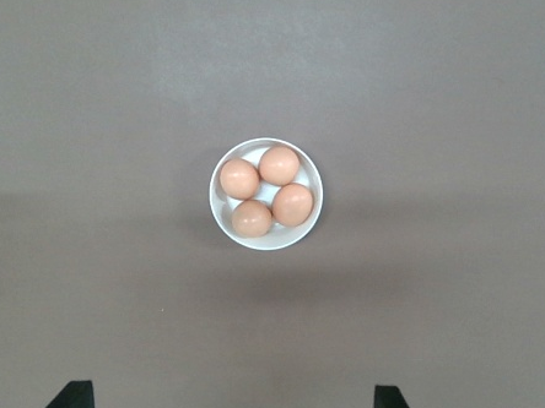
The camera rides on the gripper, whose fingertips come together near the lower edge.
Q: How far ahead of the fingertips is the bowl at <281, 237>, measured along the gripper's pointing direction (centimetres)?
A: About 35.6 cm along the axis.
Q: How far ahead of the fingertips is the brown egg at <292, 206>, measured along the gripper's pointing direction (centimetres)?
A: About 33.7 cm along the axis.
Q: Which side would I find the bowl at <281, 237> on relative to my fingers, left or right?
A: The answer is right.
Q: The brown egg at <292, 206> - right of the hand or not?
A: yes
